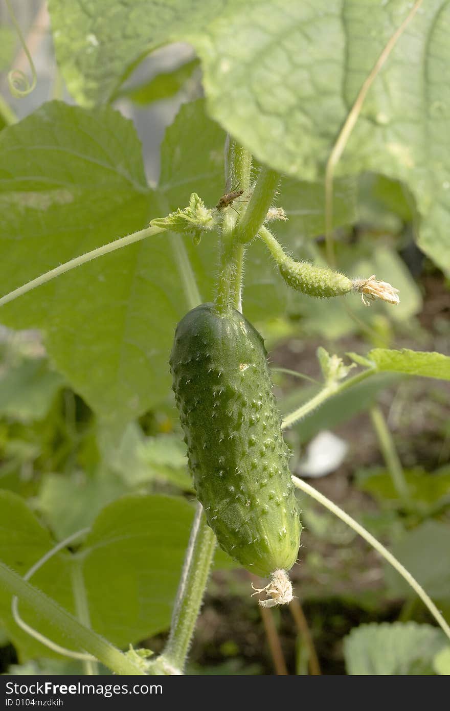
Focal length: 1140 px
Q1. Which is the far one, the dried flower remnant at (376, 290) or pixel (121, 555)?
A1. Pixel (121, 555)

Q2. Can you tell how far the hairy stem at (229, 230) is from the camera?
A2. 41.8 cm

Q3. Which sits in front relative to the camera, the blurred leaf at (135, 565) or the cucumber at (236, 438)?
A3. The cucumber

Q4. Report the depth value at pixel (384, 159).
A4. 36.5 cm

